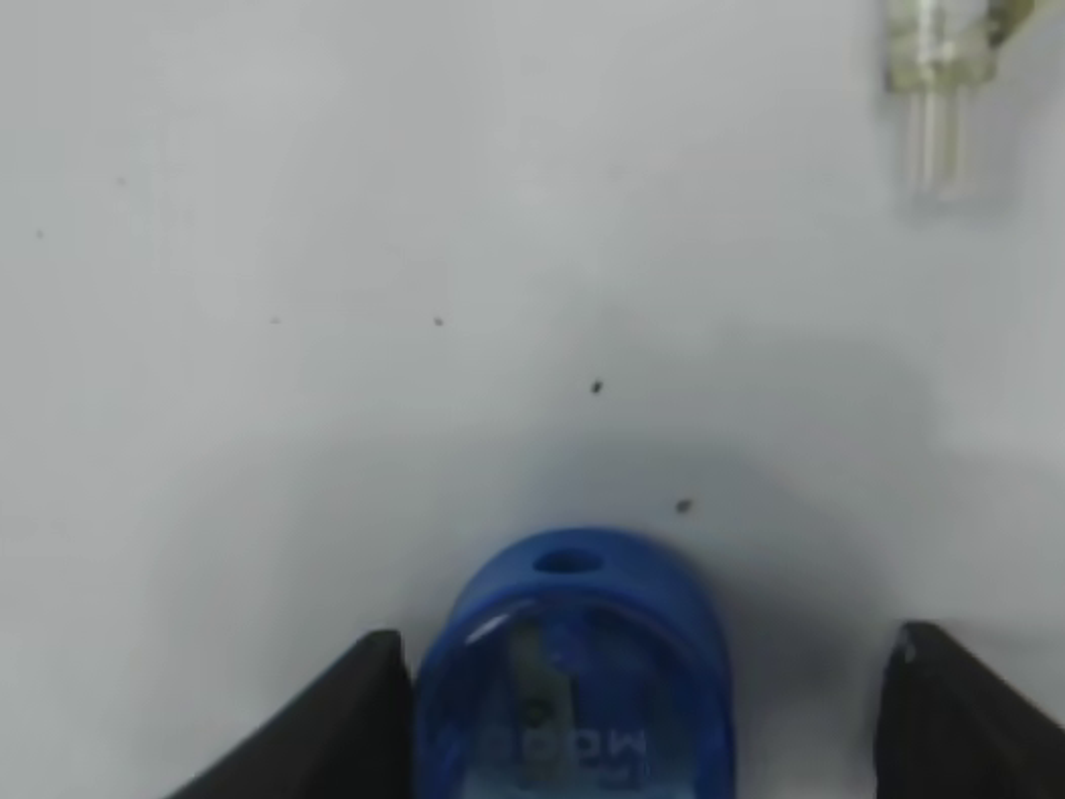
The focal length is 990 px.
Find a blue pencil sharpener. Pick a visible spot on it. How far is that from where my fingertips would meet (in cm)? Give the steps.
Where the fingertips would meet: at (642, 655), depth ≈ 12.1 cm
Blue pencil sharpener: at (574, 692), depth ≈ 10.6 cm
Ahead = object depth - fingertip depth = 10.6 - 12.1 = -1.5 cm
Right of the fingertips ≈ -0.7 cm
Down from the fingertips ≈ 0.1 cm
Distance = √(ahead² + right² + down²) = √((-1.5)² + (-0.7)² + 0.1²) = 1.7 cm
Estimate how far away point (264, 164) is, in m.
0.113
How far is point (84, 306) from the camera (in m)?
0.118
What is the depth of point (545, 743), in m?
0.108
